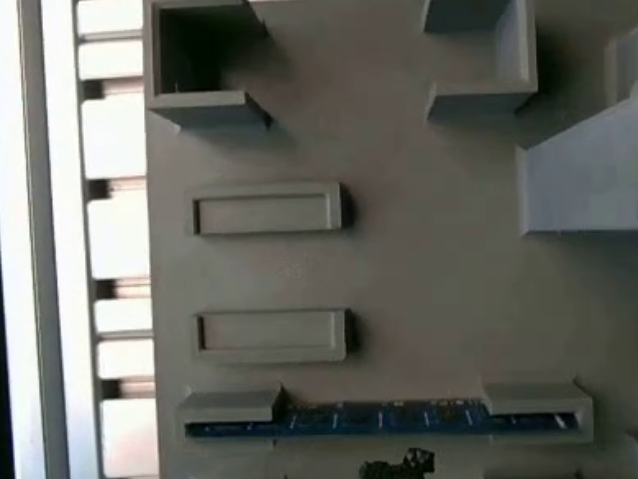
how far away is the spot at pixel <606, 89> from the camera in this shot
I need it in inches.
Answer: 9.3in
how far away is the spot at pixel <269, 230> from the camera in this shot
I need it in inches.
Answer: 9.4in
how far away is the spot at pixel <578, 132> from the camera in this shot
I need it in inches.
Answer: 6.6in
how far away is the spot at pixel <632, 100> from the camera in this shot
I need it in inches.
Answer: 4.7in
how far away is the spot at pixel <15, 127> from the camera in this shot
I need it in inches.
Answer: 10.4in
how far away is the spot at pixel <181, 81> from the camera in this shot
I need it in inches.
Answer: 9.1in
